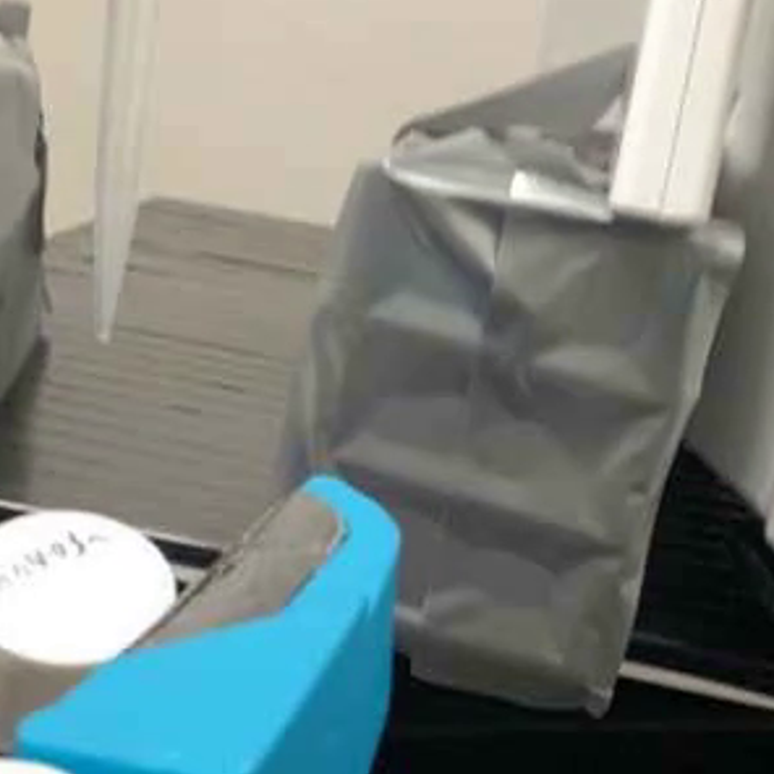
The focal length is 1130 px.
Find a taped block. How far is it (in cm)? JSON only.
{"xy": [516, 451], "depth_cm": 26.0}
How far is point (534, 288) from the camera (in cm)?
24.8
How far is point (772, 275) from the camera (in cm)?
28.5
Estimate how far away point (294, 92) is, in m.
0.843
